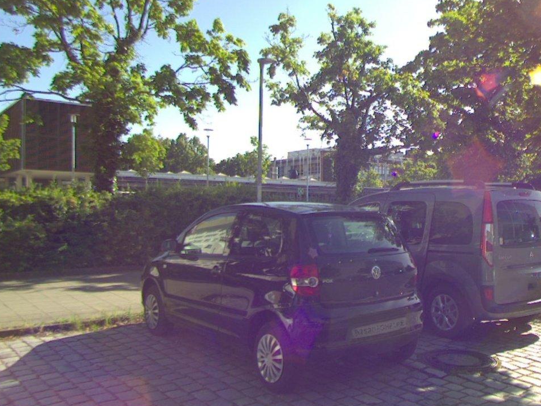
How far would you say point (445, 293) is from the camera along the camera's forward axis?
21.5 ft

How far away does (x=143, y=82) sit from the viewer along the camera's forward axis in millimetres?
13793

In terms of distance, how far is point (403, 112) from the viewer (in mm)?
15365

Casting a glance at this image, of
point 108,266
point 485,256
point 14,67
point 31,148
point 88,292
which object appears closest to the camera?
point 485,256

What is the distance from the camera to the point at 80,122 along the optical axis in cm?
1324

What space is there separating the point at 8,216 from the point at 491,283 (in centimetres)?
966

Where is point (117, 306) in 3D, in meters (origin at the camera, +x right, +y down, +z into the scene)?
(-2.01, 1.33, 7.86)

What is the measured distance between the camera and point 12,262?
35.1ft

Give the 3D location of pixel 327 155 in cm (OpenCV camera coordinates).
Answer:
(179, -143, 1737)

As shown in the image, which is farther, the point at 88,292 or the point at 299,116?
the point at 299,116

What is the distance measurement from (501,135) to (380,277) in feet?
54.8

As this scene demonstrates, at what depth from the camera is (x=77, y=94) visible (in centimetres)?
1418

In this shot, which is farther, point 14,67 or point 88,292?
point 14,67

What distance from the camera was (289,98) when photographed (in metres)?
18.2

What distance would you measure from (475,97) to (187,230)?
1574 centimetres

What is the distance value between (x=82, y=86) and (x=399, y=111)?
822cm

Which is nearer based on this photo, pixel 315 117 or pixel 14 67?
pixel 14 67

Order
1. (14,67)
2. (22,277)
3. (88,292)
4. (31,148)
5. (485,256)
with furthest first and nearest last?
1. (31,148)
2. (14,67)
3. (22,277)
4. (88,292)
5. (485,256)

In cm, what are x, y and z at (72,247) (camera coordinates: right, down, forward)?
(-369, 83, 1124)

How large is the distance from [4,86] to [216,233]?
1044cm

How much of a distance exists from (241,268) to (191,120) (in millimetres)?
10376

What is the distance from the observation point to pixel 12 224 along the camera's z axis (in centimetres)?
1068

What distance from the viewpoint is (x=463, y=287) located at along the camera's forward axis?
6.22m
